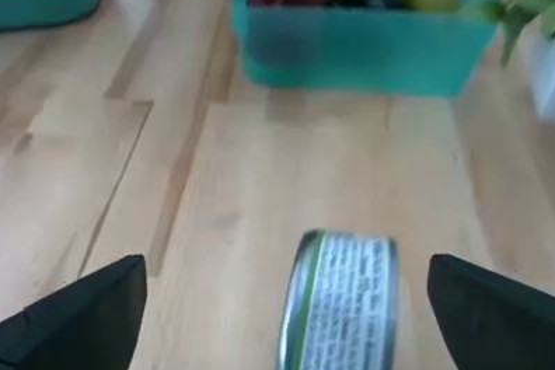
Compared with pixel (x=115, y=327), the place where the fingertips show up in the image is higher.
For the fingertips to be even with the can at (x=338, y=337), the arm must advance 2cm.
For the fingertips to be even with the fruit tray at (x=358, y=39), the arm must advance 24cm.
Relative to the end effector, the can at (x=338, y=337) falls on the right.
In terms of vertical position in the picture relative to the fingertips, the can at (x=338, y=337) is further down.
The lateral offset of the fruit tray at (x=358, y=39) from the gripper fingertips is 6cm to the right.
